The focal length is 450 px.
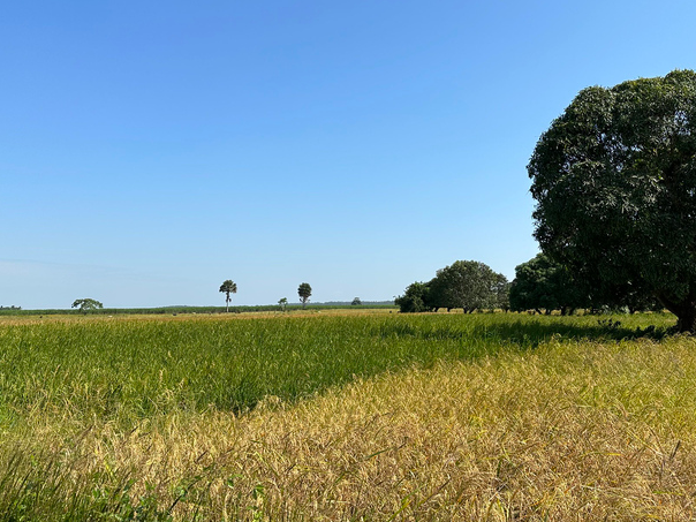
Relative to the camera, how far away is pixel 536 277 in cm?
4816

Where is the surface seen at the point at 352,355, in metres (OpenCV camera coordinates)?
(0.13, 2.48, 11.81)

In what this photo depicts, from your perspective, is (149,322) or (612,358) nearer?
(612,358)

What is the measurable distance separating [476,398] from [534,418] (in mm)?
1257

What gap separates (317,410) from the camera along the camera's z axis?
253 inches

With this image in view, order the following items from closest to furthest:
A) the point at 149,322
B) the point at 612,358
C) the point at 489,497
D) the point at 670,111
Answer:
1. the point at 489,497
2. the point at 612,358
3. the point at 670,111
4. the point at 149,322

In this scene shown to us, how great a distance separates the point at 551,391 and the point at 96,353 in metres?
11.1

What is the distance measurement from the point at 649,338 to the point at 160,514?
54.8ft

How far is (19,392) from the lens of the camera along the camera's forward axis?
27.8 ft

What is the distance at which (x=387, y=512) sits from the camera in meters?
3.28

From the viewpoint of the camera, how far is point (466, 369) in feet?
30.3

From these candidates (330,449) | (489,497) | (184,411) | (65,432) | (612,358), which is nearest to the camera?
(489,497)

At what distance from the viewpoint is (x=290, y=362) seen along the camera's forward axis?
10.9 metres

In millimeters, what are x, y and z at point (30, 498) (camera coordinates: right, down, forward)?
(-2150, 1616, 3213)

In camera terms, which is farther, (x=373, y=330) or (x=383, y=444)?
(x=373, y=330)

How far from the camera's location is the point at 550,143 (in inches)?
672

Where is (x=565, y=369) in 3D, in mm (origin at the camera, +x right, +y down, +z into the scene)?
(4175, 2082, 8402)

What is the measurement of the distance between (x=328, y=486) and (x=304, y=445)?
108 centimetres

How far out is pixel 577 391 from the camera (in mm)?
6212

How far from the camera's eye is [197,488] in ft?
11.7

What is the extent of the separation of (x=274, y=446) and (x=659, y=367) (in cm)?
737

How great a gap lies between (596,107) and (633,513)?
17.2 m

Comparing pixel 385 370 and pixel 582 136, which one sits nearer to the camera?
pixel 385 370
